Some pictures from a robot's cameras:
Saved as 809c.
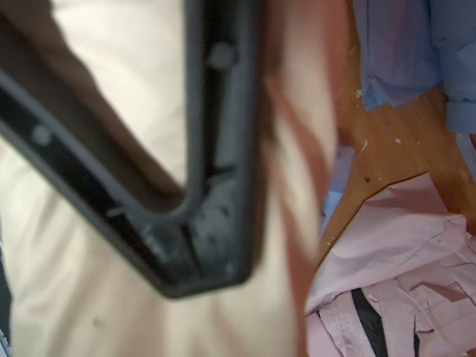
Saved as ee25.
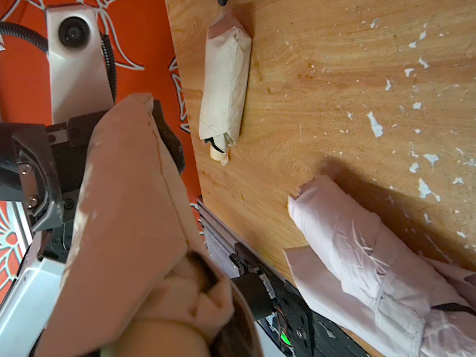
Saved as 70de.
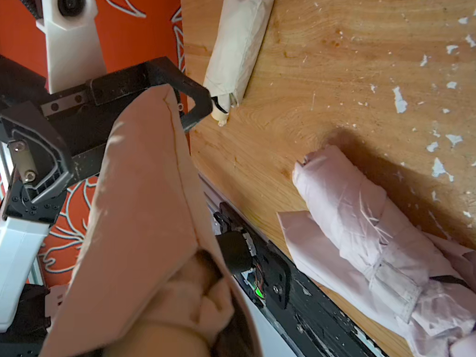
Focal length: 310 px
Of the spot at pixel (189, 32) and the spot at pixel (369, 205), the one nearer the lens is the spot at pixel (369, 205).
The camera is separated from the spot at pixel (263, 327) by 59.9 cm.
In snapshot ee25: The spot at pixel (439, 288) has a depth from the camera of 25.6 cm.
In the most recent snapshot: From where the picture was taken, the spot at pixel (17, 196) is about 30.0 cm away.
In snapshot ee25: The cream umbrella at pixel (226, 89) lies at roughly 41.2 cm from the camera.
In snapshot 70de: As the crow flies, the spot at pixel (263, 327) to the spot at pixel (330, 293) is 22.0 cm.
